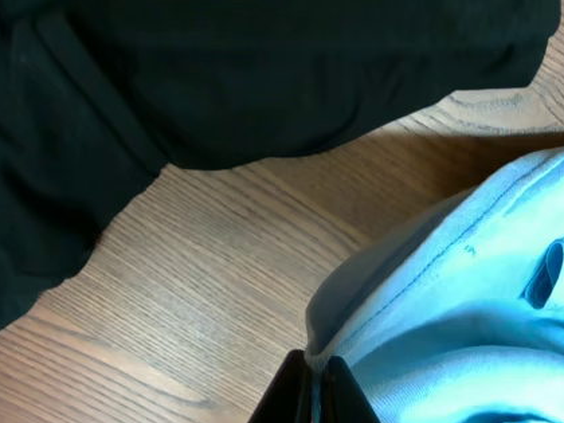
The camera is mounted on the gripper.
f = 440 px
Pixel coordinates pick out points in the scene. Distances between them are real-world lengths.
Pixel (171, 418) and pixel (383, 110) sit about 259 mm from each other.
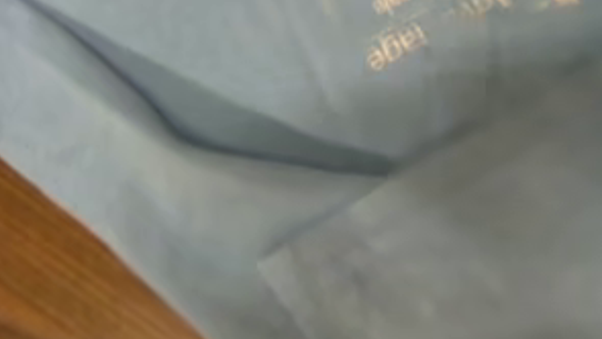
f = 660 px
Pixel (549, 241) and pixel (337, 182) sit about 58 mm from each other.
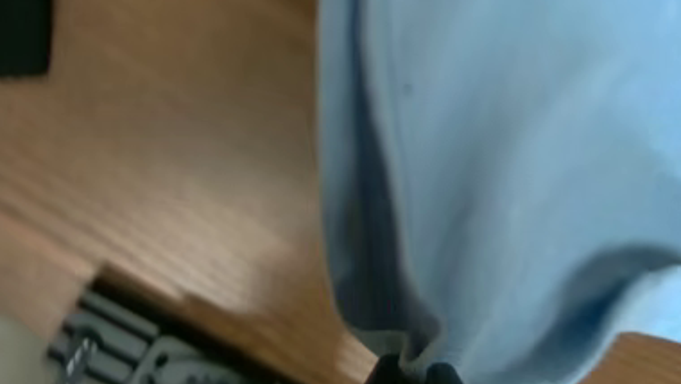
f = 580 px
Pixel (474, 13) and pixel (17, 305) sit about 331 mm from each other.
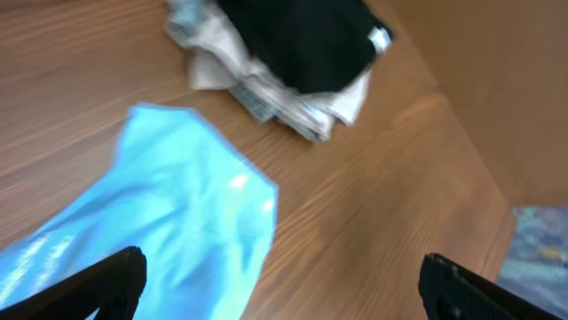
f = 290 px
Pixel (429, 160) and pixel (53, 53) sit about 671 mm from each other.
